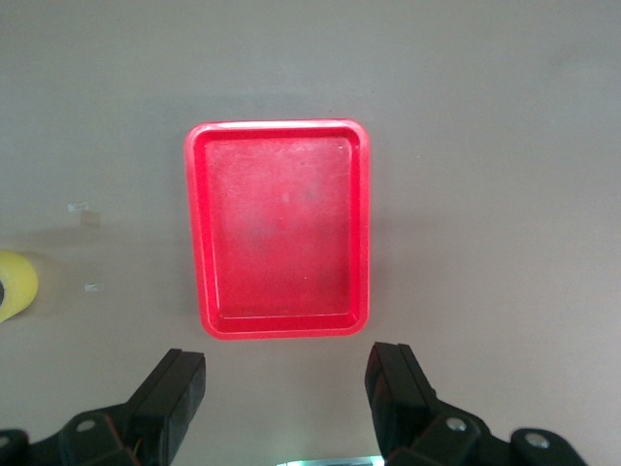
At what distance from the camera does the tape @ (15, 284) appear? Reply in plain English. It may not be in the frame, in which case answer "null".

The depth of the tape @ (15, 284) is 21.9 in.

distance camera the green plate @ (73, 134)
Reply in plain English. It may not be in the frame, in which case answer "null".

null

